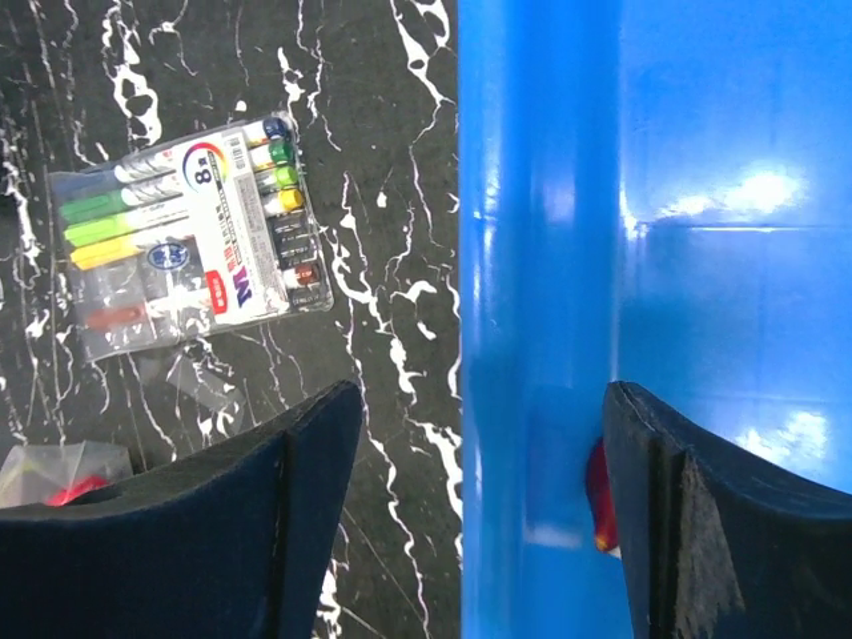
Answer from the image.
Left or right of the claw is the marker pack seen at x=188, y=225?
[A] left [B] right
[A]

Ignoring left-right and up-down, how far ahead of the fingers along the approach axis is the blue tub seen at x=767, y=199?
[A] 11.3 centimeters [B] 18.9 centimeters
[A]

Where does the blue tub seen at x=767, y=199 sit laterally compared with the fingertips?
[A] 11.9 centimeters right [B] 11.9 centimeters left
[A]

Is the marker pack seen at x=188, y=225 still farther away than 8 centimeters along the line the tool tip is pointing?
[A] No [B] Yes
[B]

